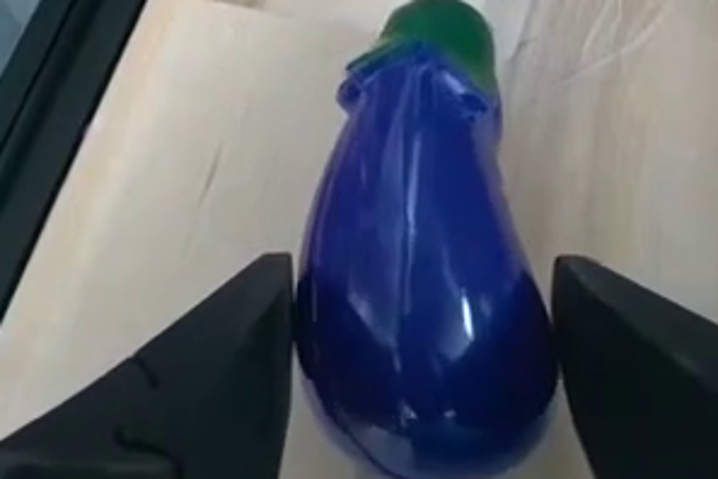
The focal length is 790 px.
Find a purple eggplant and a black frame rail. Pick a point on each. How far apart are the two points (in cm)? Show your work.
Purple eggplant: pixel (421, 315), depth ≈ 9.4 cm
Black frame rail: pixel (83, 85), depth ≈ 14.6 cm
Gap across the image ≈ 6.7 cm
Depth gap = 14.6 - 9.4 = 5.2 cm
Total distance = sqrt(gap across the image^2 + depth gap^2) = sqrt(6.7^2 + 5.2^2) = 8.5 cm
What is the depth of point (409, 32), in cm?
11.0
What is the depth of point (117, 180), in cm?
13.8
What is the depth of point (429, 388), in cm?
9.4
